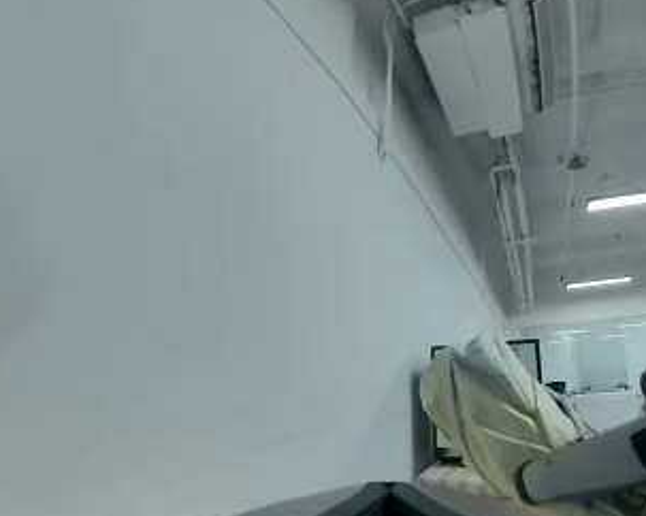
Query: I need to know which is nearer the camera, the spot near (495, 416) or the point at (423, 118). Tell me briefly.
Result: That's the spot near (495, 416).
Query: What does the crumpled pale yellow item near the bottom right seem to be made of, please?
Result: It seems to be made of soft fabric.
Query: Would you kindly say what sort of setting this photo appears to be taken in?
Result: Indoors, in a white-walled room like an office or lab
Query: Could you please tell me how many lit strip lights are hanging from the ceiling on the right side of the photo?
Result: Two strip lights
Query: Checking: how far is the point at (416, 35) from my camera right now? I need it in m. Tell me briefly.
Result: I'd estimate 1.65 m.
